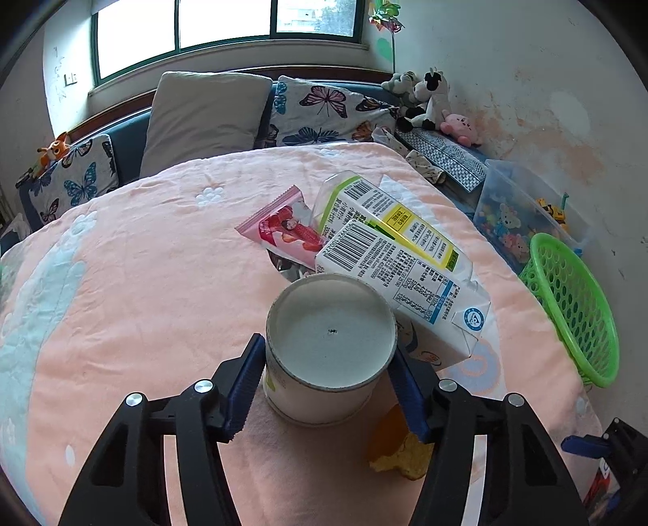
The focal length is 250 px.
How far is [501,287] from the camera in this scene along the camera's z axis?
22.2 centimetres

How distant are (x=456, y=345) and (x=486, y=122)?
1221mm

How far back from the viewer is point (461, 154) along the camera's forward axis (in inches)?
33.05

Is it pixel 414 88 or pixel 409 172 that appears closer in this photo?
pixel 409 172

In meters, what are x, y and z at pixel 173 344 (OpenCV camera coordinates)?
(-0.118, 0.055, 0.167)

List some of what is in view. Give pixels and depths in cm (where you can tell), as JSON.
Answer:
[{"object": "clear toy box", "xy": [523, 215]}, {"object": "pink snack wrapper", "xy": [284, 231], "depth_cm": 21.8}, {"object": "upside-down white paper cup", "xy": [330, 344], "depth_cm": 9.3}, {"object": "orange peel", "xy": [399, 445], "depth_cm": 11.2}]

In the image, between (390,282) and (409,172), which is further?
(409,172)

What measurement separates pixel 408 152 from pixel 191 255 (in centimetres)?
107.0

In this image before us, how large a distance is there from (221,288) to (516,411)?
0.712ft

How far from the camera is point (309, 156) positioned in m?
0.374

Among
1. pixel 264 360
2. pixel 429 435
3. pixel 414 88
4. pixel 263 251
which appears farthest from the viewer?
pixel 414 88

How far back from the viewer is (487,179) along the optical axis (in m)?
0.680

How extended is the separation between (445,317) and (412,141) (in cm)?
118.4

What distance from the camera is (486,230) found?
760 mm

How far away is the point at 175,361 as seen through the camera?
0.519ft

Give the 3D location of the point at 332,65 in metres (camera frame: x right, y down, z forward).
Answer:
(0.063, -1.409, 1.235)

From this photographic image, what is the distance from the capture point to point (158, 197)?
29.7 cm

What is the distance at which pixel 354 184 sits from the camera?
0.608 ft
